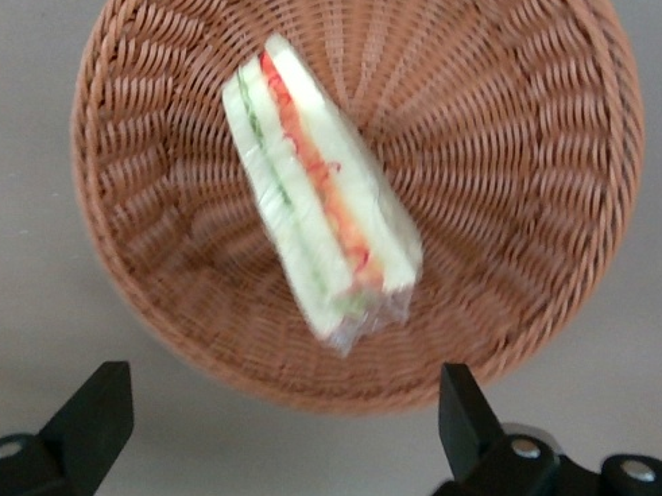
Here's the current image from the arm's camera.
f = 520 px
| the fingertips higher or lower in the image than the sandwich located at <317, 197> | lower |
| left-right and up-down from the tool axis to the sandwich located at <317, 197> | right: 0.3 inches, up: 1.7 inches |
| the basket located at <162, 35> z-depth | 10.7 inches |
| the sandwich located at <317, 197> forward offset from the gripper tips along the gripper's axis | 2.9 inches |
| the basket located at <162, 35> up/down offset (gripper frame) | up: 4.7 inches |
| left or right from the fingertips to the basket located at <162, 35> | left |
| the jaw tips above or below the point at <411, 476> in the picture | above |
